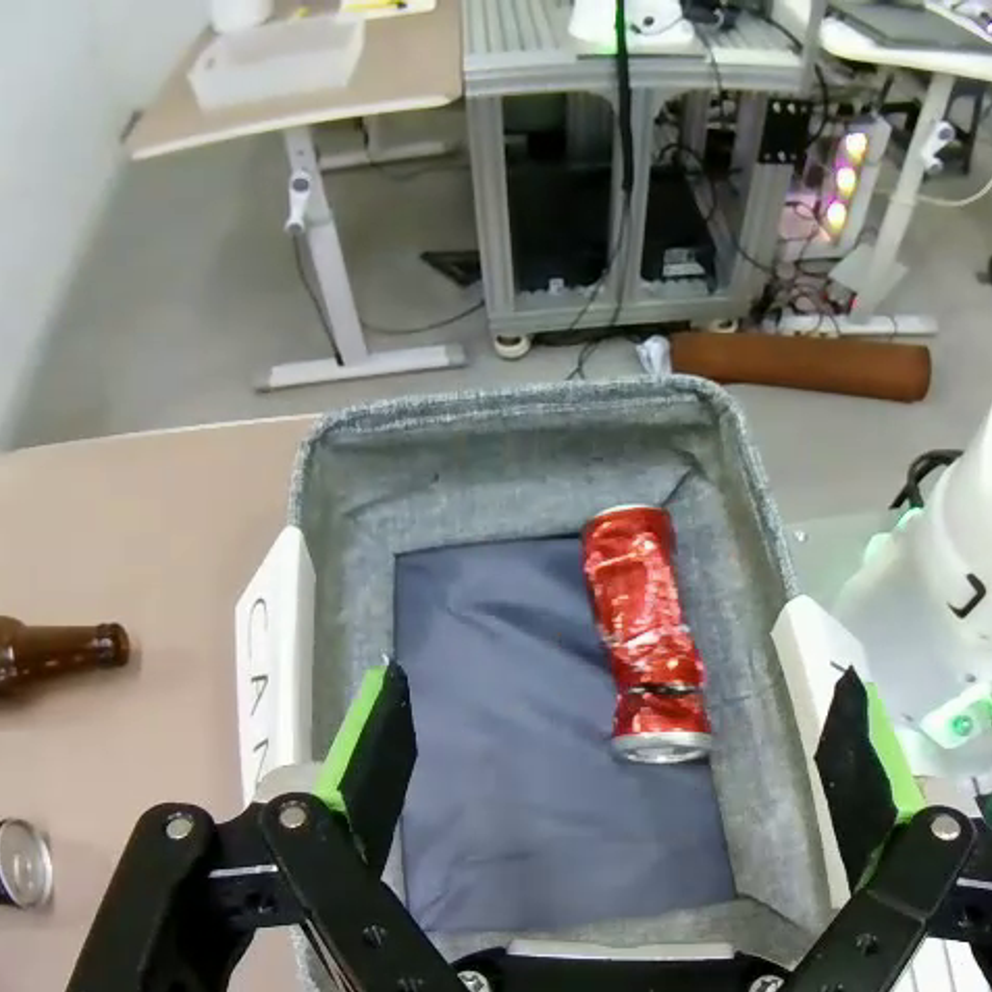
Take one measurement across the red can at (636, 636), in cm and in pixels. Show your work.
Physical size ≈ 4.3 cm
Edge pixels: (604, 642), (690, 628)
Size in the image = √((690 − 604)² + (642 − 628)²) = 87 px
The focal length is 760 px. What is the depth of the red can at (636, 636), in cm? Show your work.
Depth = focal length × physical size ÷ size in the image = 760 × 4.3 ÷ 87 = 37.6 cm
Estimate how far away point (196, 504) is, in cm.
45.5
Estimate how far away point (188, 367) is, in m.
1.756
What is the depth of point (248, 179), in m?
2.226
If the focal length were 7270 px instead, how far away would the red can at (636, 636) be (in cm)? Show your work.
Depth = focal length × physical size ÷ size in the image = 7270 × 4.3 ÷ 87 = 359.3 cm
